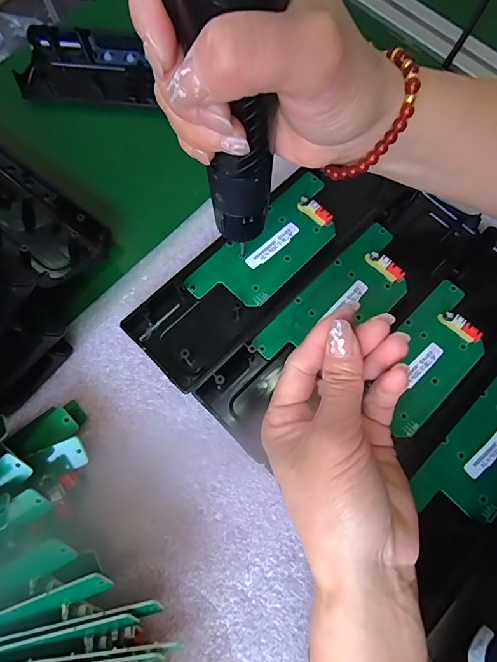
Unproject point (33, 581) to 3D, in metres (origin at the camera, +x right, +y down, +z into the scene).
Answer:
(-0.116, 0.135, 0.210)

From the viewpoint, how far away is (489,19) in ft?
3.275

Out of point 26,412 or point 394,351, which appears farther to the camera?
point 26,412

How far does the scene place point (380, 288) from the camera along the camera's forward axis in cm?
29.3

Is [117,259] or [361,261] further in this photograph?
[117,259]

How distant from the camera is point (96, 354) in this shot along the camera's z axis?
0.285 metres

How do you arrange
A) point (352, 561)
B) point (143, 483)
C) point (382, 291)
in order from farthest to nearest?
1. point (382, 291)
2. point (143, 483)
3. point (352, 561)

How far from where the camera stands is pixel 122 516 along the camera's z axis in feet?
0.842

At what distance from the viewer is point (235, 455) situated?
27.1cm

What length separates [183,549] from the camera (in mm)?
254

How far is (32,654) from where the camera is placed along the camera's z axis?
20.2cm

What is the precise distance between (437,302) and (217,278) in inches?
6.51

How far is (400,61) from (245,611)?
0.307m

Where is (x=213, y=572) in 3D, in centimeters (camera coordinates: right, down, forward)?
(-2.2, 15.5, 25.0)

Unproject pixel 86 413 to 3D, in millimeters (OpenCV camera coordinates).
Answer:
(-114, 58, 275)

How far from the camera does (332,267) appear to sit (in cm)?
29.7

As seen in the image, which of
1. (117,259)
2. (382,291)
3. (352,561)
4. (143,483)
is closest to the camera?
(352,561)

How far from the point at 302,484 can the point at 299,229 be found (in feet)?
0.645

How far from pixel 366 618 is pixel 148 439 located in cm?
16.7

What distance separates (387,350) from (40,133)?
352 millimetres

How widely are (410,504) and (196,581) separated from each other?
14.8 cm

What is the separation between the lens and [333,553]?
16.6 centimetres

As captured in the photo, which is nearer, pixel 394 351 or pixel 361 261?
pixel 394 351
